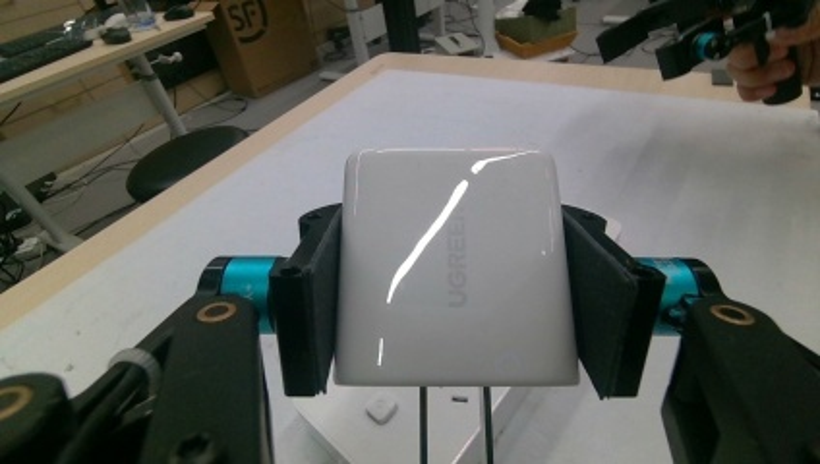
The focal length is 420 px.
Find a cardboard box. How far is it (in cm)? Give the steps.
Position in the image: (260, 39)
Edges: (216, 56), (308, 26)
Apparent span = √((308 − 216)² + (56 − 26)²) = 97 px
Real span ≈ 57.0 cm
Distance = focal length × real span / apparent span = 420 × 57.0 / 97 = 246.8 cm
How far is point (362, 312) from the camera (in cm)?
8.9
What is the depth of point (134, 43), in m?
1.20
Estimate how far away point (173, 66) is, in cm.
225.8
